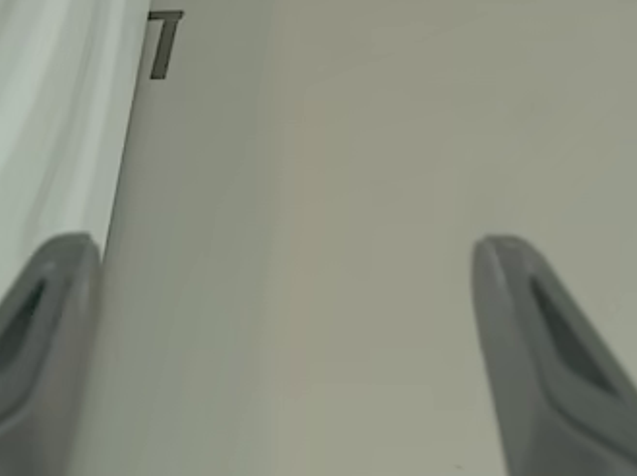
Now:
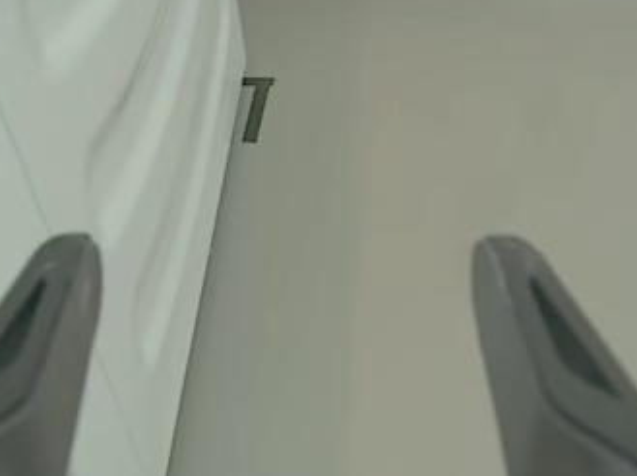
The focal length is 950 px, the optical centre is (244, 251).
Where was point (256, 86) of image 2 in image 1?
[163, 19]
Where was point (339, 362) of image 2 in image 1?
[254, 306]
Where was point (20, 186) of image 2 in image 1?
out of view
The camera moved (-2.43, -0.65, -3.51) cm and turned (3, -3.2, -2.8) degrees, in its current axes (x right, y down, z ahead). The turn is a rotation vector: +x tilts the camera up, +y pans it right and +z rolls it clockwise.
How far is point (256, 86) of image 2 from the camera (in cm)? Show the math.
Match in image 1: (163, 19)
Lens distortion: small
With the camera's turn undone = (163, 19) rotated by (-3, 3.2, 2.8) degrees = (227, 69)
Disparity in x = 227 - 256 = -29 px
Pixels from centre = 227 - 244 = -17 px
Depth = (focal length * move right - pixels from centre * move ahead) / disparity = (950 * (-2.43) - (-17) * (-3.51)) / (-29) = (-2308.5 - 59.67) / (-29) = -2368.17 / (-29) = 81.7 cm
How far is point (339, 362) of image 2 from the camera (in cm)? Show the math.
Match in image 1: (254, 306)
Lens distortion: small
With the camera's turn undone = (254, 306) rotated by (-3, 3.2, 2.8) degrees = (303, 358)
Disparity in x = 303 - 339 = -36 px
Pixels from centre = 303 - 244 = 59 px
Depth = (focal length * move right - pixels from centre * move ahead) / disparity = (950 * (-2.43) - 59 * (-3.51)) / (-36) = (-2308.5 - (-207.09)) / (-36) = -2101.41 / (-36) = 58.4 cm
